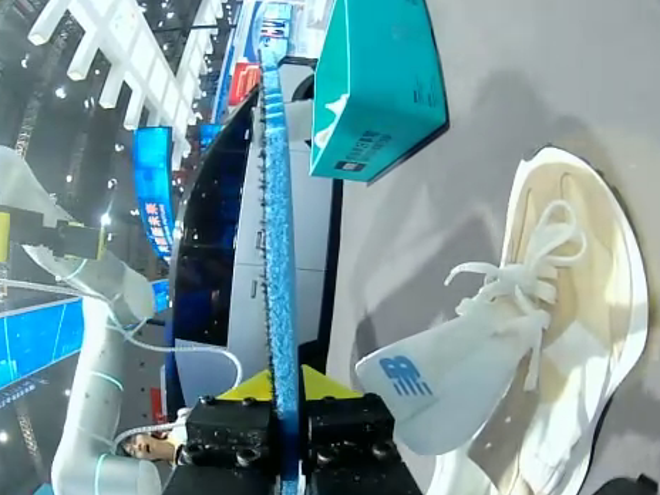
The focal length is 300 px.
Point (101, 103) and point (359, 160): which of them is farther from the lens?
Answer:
point (101, 103)
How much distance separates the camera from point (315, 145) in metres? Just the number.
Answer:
0.657
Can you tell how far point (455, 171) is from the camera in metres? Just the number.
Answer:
0.347
